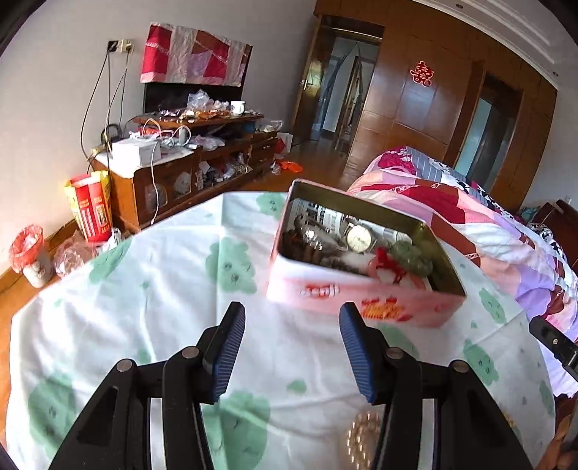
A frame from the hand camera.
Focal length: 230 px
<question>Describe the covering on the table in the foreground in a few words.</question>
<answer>White tablecloth with green patterns</answer>
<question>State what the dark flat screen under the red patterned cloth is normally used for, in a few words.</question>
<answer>Watching TV or videos</answer>
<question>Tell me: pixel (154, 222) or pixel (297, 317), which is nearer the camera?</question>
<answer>Pixel (297, 317).</answer>
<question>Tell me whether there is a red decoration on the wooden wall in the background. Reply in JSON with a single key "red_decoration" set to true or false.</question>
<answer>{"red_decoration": true}</answer>
